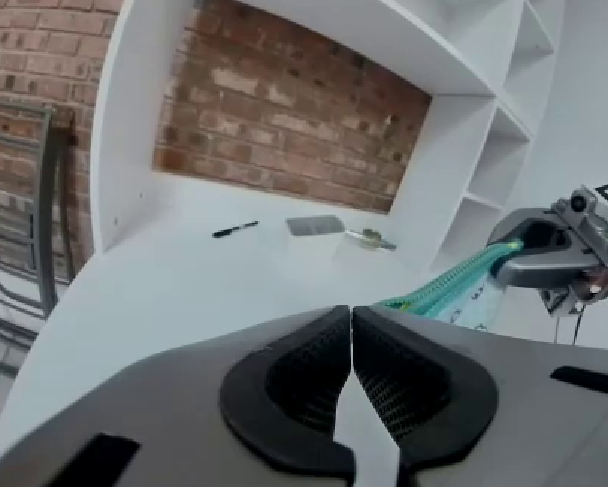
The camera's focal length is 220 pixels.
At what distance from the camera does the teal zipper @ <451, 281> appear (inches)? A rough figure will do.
About 5 in
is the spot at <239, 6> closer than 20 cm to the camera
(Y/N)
N
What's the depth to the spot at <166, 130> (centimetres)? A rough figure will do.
About 50 cm
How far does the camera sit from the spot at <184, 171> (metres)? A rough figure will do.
About 0.57 m
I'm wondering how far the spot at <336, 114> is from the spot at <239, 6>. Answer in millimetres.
About 393 mm
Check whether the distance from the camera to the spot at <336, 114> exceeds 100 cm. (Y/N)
N
